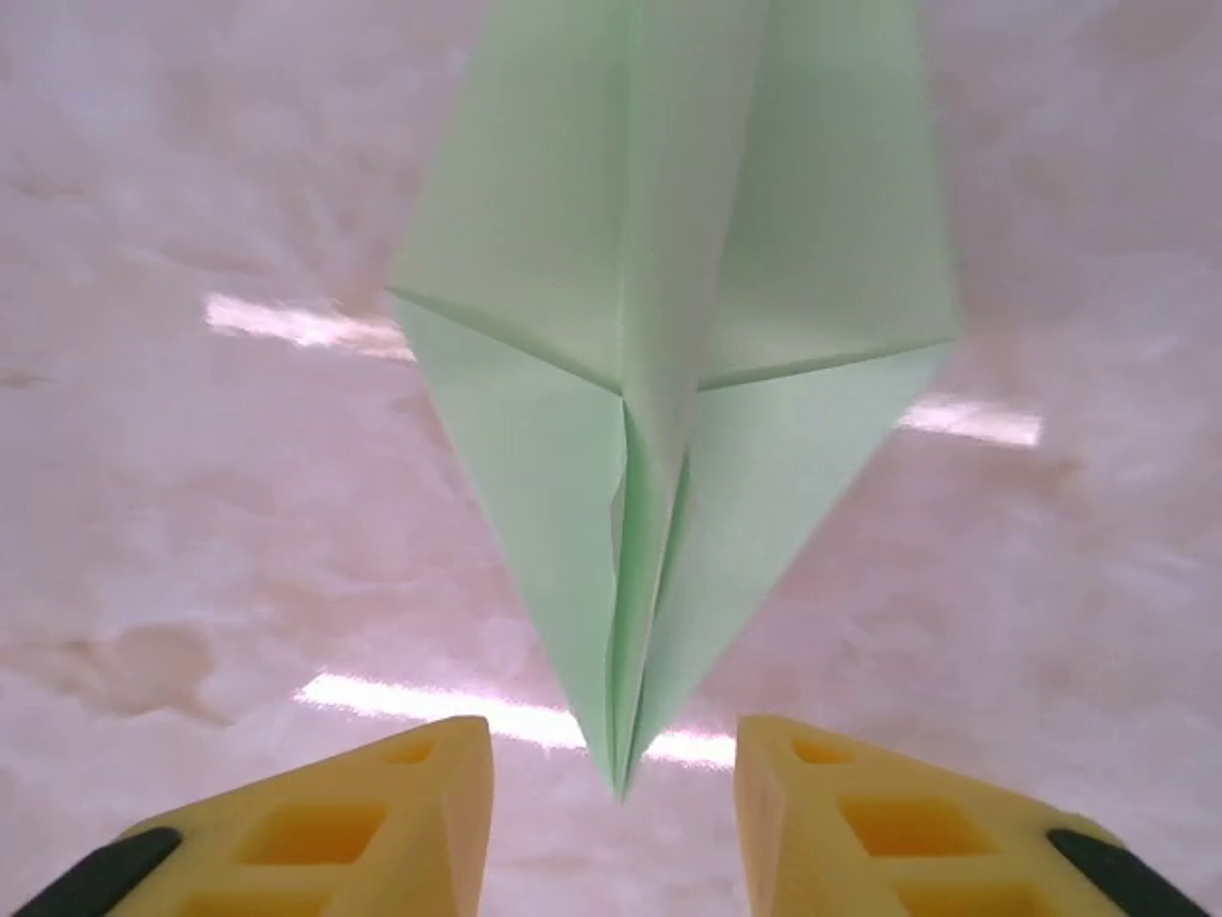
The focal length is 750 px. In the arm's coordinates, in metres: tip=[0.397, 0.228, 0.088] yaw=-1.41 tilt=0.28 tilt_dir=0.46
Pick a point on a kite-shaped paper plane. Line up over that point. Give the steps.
Kite-shaped paper plane: at (669, 344)
Spot straight below the gripper: (641, 560)
Gap right in the image ≈ 0.006 m
Gap up in the image ≈ 0.048 m
Image right, in the arm's axes = (cos(yaw), sin(yaw)) = (cos(-1.41), sin(-1.41)) = (0.160, -0.987)
Image up, in the arm's axes = (-sin(yaw), cos(yaw)) = (0.987, 0.160)
Move = gap right × image right + gap up × image up = 0.006 × (0.160, -0.987) + 0.048 × (0.987, 0.160) = (0.048, 0.002) m
Goal = tip + move = (0.397, 0.228) + (0.048, 0.002) = (0.445, 0.230) m
Distance to move = √(0.048² + 0.002²) = 0.048 m
Lined up before moving (within 0.02 m)? 0.048 ≥ 0.02, so no
